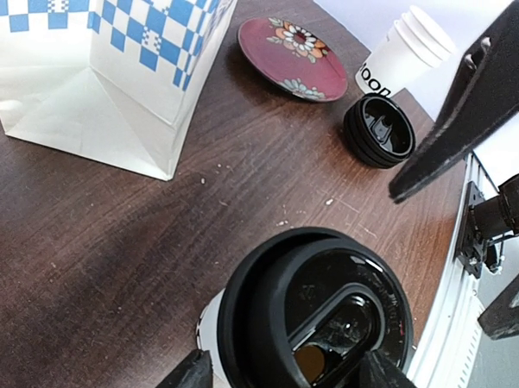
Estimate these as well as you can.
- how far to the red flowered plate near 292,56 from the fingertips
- Looks like 14.1 in.
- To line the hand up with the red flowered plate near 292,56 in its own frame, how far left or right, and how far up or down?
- Go 0.2 in right and 5.3 in up.
